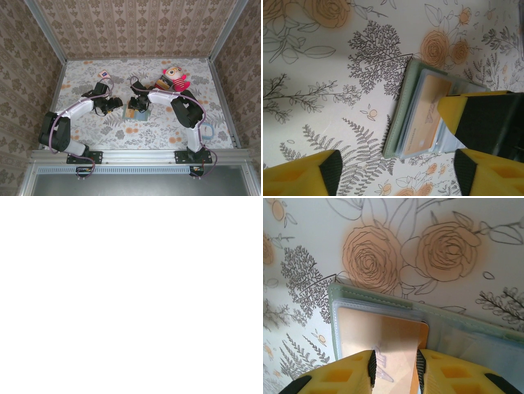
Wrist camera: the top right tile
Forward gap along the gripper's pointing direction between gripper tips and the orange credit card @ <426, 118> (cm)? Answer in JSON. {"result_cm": 7.7}
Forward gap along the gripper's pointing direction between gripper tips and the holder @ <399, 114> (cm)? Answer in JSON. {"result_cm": 6.8}
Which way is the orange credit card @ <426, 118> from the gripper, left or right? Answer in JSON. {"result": "right"}
